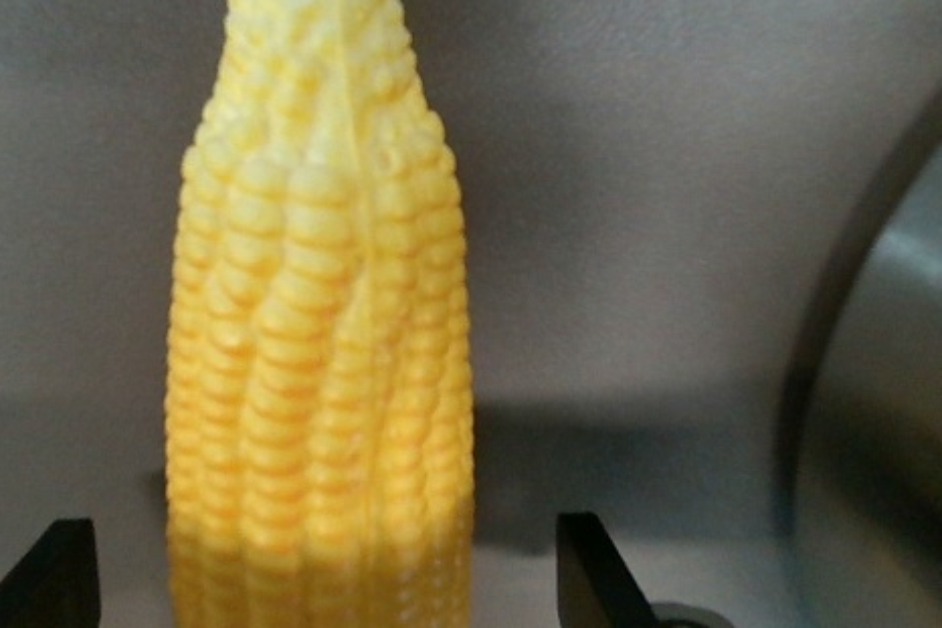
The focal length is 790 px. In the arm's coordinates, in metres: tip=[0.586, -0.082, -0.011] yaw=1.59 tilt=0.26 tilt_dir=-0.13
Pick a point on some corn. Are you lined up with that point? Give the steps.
Corn: pixel (316, 322)
Where the gripper would land: (329, 527)
Offset right in the image ~ 0.004 m
Offset up in the image ~ 0.072 m
Image right, in the arm's axes = (cos(yaw), sin(yaw)) = (cos(1.59), sin(1.59)) = (-0.019, 1.000)
Image up, in the arm's axes = (-sin(yaw), cos(yaw)) = (-1.000, -0.019)
Move = offset right * image right + offset up * image up = 0.004 * (-0.019, 1.000) + 0.072 * (-1.000, -0.019) = (-0.072, 0.003) m
New position = tip + move = (0.586, -0.082) + (-0.072, 0.003) = (0.514, -0.079) m
Distance to move = sqrt((-0.072)**2 + 0.003**2) = 0.072 m
Lined up (within 0.02 m)? 0.072 >= 0.02, so no
